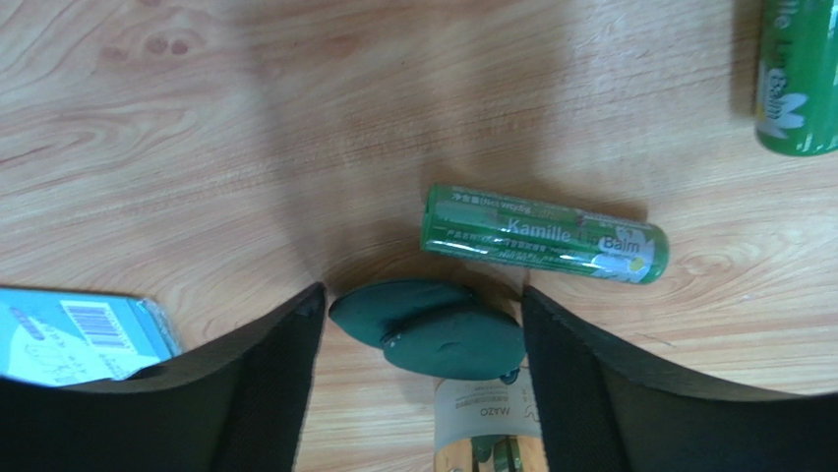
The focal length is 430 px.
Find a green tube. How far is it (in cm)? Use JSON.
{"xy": [546, 236], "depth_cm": 11.1}
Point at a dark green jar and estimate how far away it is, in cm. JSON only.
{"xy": [428, 329], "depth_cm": 14.2}
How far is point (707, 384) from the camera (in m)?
0.068
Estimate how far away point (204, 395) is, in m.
0.068
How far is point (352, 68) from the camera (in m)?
0.100
